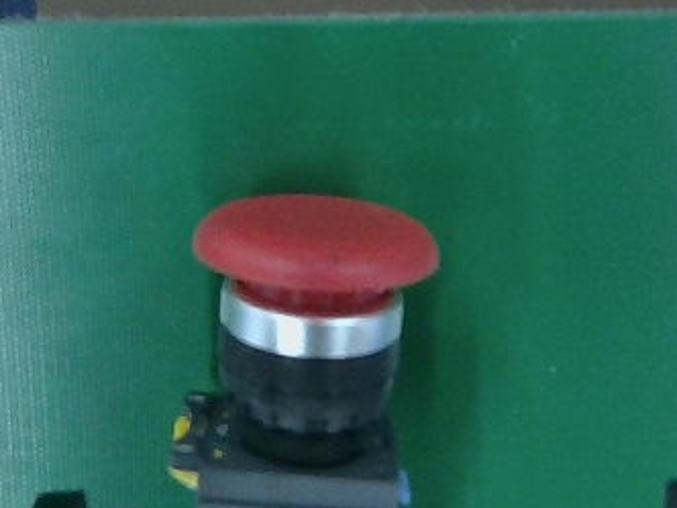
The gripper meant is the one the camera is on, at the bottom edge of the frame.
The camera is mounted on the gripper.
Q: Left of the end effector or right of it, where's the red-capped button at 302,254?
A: left
